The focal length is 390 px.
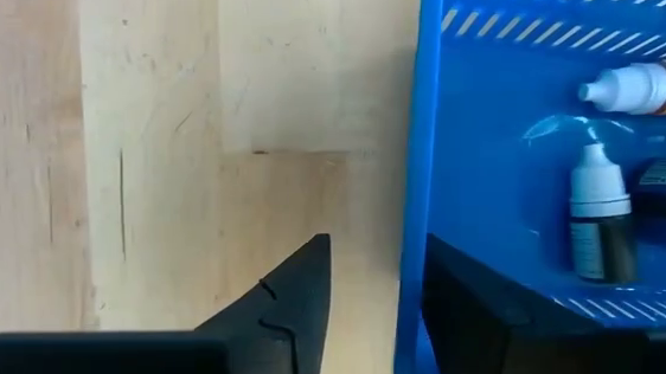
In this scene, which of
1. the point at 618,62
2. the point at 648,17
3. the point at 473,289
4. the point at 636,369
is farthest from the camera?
the point at 618,62

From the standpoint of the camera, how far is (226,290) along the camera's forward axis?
0.14 metres

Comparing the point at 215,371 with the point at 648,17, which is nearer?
the point at 215,371

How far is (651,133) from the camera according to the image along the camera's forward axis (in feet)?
0.46

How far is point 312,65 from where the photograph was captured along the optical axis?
138mm

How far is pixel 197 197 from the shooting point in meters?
0.14

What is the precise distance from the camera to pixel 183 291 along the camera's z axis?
13.6 cm

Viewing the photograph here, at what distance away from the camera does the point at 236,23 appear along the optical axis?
136 millimetres

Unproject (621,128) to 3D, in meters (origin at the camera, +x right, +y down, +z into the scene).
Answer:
(0.109, -0.022, 0.141)

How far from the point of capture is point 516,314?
0.06 meters

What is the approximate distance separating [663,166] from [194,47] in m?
0.17

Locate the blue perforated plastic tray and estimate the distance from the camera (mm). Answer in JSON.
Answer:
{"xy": [488, 133], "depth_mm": 138}

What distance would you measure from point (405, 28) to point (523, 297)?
0.11 m

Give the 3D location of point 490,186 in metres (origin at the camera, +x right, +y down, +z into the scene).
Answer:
(0.058, 0.000, 0.139)

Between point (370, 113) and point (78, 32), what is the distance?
0.10 meters

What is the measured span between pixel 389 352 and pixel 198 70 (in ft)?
0.40

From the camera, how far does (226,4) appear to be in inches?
5.32

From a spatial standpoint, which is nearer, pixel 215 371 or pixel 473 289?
pixel 215 371
